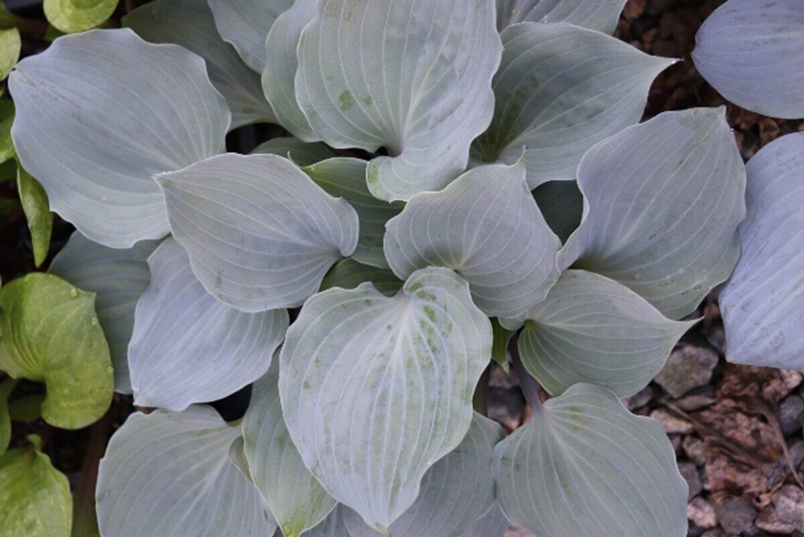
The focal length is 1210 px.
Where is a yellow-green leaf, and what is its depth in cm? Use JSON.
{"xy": [35, 213], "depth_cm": 60.5}
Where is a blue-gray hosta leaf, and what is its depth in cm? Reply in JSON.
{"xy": [382, 387], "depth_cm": 53.1}
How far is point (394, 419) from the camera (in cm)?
52.8
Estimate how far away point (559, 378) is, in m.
0.587
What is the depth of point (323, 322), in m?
0.543
